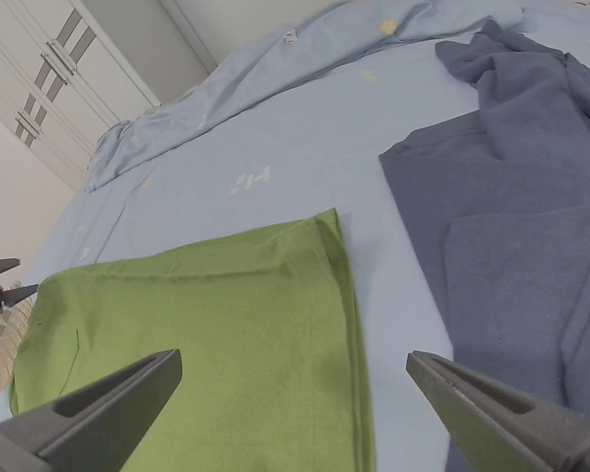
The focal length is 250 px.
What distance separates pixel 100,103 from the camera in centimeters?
103.9 centimetres.
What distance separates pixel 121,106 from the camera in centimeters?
106.0 centimetres.
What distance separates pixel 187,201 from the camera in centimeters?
31.5 centimetres.
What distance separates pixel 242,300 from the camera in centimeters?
16.3 centimetres.
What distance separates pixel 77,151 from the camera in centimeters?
137.0 centimetres.
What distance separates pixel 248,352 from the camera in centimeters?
14.2 centimetres.
